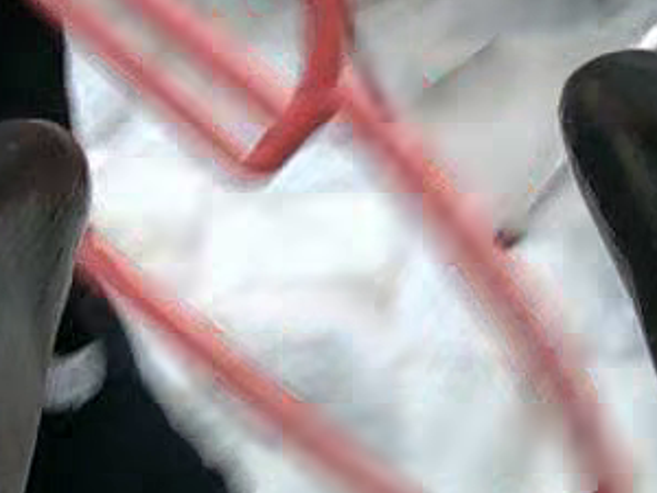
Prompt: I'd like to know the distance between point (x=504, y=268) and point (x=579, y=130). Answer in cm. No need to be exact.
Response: approx. 7 cm

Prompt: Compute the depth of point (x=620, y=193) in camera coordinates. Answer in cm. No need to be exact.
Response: approx. 9 cm

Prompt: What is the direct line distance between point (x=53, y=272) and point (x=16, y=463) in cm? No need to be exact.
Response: approx. 2 cm

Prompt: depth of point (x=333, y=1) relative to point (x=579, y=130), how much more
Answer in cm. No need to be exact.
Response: approx. 6 cm

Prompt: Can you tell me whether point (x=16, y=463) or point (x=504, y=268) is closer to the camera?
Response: point (x=16, y=463)

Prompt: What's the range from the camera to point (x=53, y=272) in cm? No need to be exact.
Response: approx. 9 cm

